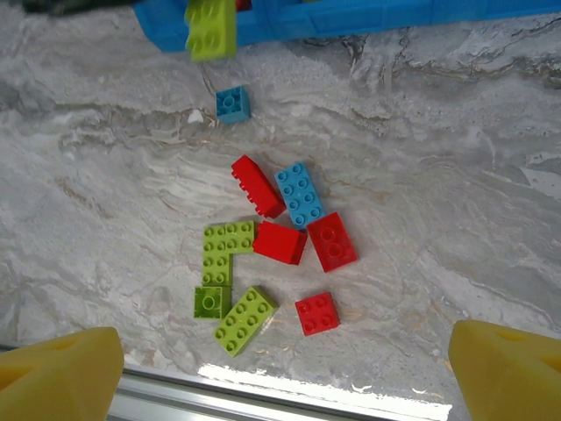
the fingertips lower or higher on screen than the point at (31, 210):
Lower
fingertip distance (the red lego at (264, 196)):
24.5 cm
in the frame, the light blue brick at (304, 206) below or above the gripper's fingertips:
Above
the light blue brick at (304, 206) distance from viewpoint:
32.9 cm
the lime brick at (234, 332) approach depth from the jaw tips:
17.8 cm
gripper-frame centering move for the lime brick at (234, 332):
4.6 cm to the left, then 17.4 cm down
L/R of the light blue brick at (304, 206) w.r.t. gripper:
Right
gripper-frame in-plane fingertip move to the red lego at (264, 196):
1.7 cm to the left, then 5.8 cm down
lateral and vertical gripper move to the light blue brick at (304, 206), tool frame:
2.2 cm to the right, then 6.5 cm down
